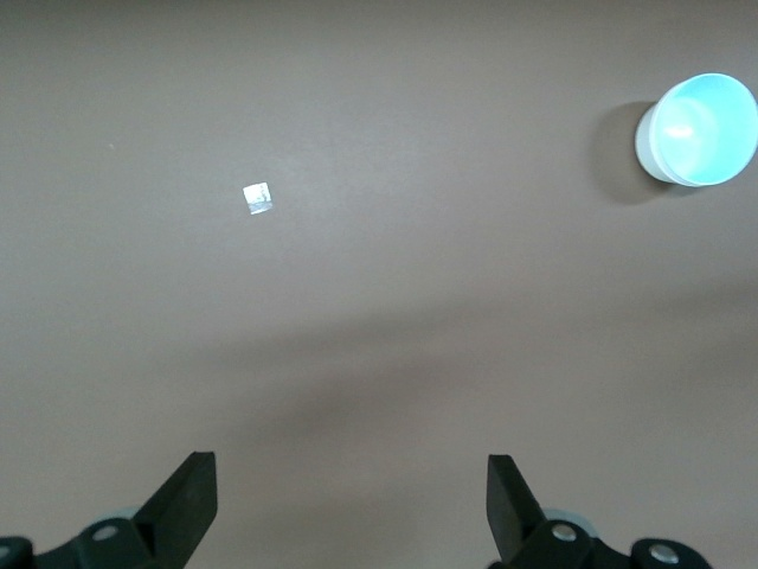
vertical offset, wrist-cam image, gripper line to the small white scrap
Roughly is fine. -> up: 136mm
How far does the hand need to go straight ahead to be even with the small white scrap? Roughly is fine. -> approx. 357mm
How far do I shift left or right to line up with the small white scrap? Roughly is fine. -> left: 130mm
